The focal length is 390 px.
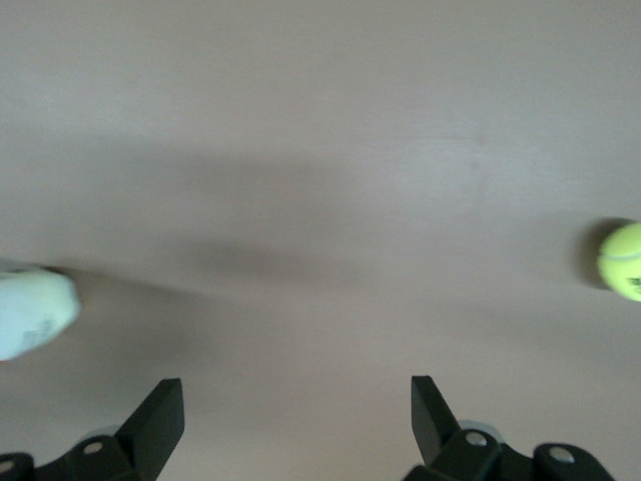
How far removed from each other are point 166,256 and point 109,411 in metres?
0.189

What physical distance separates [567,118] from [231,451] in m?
0.463

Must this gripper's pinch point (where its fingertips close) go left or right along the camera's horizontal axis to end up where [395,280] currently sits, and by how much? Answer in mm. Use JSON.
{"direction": "right", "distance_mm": 80}

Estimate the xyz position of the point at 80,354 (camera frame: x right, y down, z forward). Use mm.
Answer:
(-255, 118, 405)

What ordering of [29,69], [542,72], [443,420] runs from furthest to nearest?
[29,69], [542,72], [443,420]

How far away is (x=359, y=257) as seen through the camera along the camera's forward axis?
0.368 meters

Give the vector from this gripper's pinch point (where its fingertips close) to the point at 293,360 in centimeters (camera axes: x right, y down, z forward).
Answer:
(-1.8, 6.0, 22.8)

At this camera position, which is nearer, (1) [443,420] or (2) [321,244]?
(1) [443,420]

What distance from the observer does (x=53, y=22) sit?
0.346m

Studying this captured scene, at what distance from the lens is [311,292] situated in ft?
1.239

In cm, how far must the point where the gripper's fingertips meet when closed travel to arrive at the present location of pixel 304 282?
21.4

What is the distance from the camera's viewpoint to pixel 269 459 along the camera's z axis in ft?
1.358

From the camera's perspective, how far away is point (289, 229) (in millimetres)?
368

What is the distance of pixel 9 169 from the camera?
373 mm

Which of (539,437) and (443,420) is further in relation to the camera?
(539,437)

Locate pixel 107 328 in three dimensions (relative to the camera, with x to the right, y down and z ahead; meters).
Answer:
(-0.222, 0.089, 0.397)

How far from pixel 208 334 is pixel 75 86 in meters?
0.265

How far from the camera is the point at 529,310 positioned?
368mm

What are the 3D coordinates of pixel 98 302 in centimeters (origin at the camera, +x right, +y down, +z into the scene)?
(-22.9, 6.1, 39.3)

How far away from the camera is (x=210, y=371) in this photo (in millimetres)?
399

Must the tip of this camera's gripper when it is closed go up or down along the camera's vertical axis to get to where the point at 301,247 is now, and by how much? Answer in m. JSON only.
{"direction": "up", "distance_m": 0.055}

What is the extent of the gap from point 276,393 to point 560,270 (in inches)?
11.89

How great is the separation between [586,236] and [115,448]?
0.393 metres

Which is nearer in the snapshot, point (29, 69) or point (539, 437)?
point (29, 69)

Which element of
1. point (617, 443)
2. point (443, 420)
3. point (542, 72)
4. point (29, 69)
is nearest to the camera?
point (443, 420)

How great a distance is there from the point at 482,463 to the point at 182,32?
1.251 feet

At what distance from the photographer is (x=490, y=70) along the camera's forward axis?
33.1 centimetres
